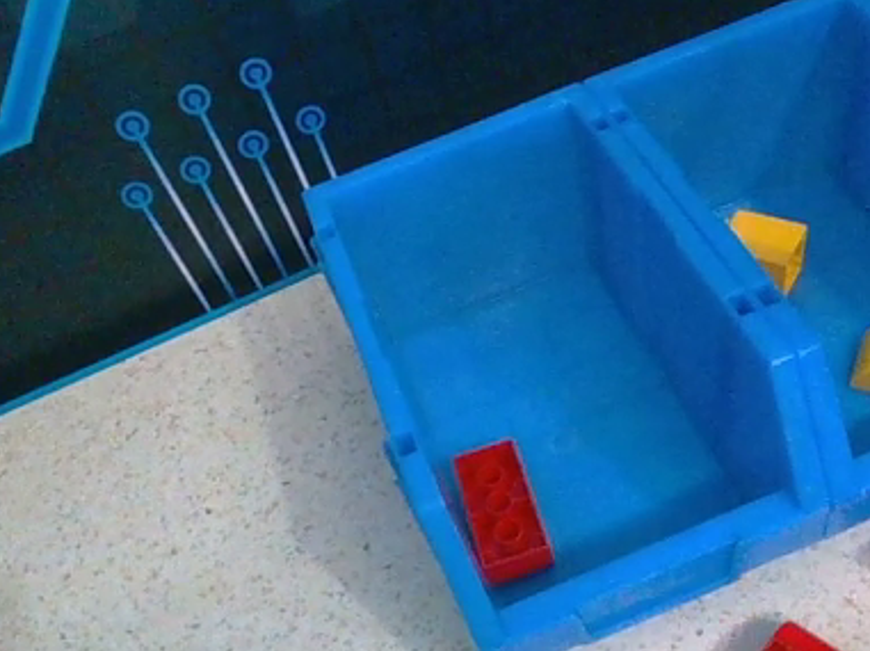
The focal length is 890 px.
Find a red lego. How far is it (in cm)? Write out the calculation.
Position in the image: (503, 508)
Edges: (477, 449), (522, 579)
Size in pixels = √((522 - 477)² + (579 - 449)²) = 138 px
True size ≈ 6.8 cm
Distance from the camera = focal length · true size / size in pixels = 890 · 6.8 / 138 = 43.9 cm
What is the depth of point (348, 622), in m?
0.428
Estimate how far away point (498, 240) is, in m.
0.491
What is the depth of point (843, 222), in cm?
50.7
